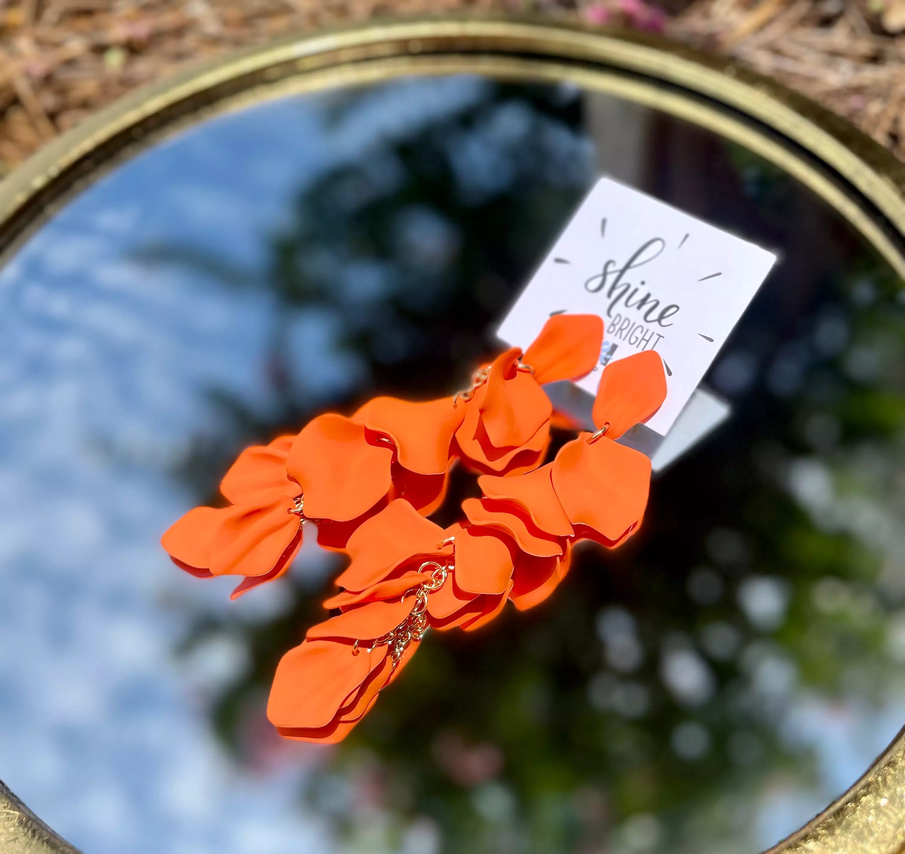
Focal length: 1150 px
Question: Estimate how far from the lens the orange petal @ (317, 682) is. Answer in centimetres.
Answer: 25.2

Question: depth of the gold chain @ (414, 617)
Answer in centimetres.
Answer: 26.0

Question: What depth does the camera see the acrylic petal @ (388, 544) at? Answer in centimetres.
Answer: 25.9

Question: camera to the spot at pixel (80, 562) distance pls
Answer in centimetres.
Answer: 28.7

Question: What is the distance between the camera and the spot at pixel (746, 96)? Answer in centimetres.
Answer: 32.9

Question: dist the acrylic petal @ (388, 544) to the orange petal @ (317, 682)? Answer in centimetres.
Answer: 3.4

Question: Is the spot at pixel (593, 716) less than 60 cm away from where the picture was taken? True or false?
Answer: true

